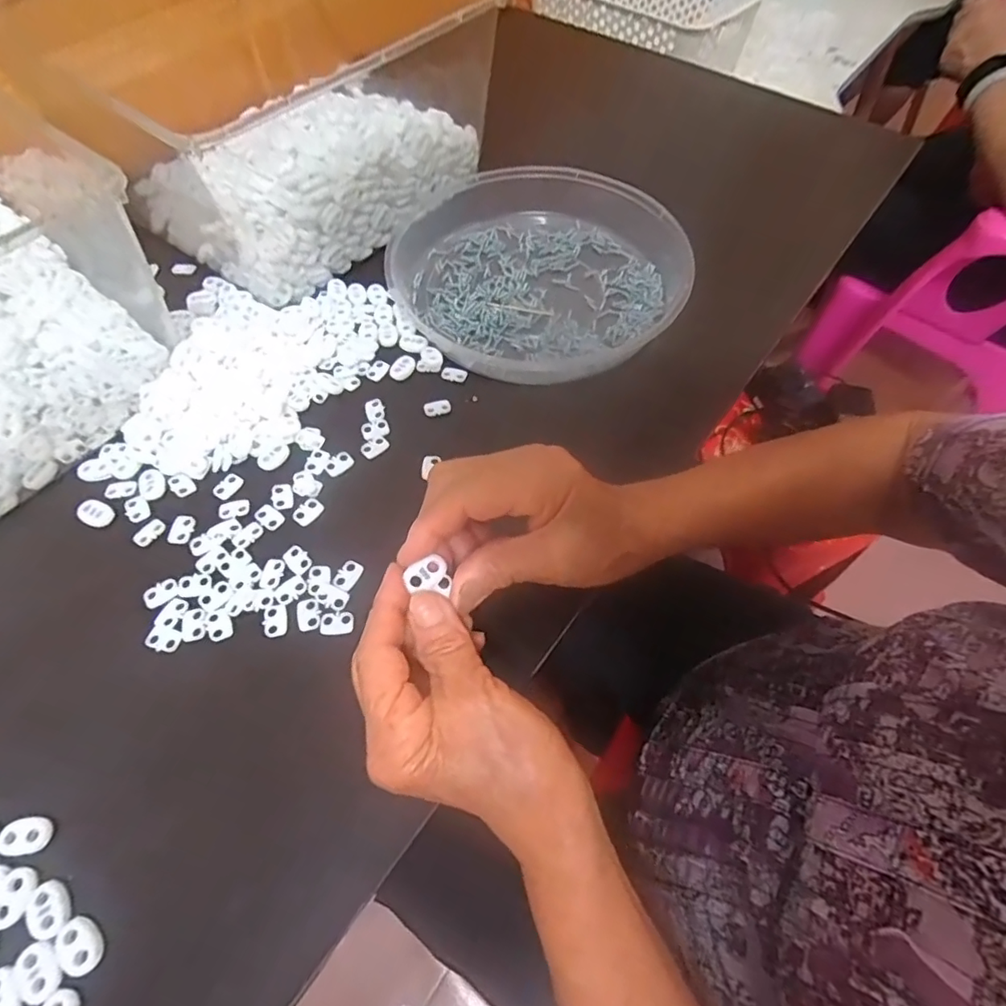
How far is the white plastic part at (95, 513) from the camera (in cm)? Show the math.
Edge pixels: (76, 514), (115, 514)
Physical span ≈ 2.5 cm
Span in pixels = 115 - 76 = 39 px
Focal length ≈ 540 px
Distance from the camera = focal length * physical span / span in pixels = 540 * 2.5 / 39 = 34.6 cm
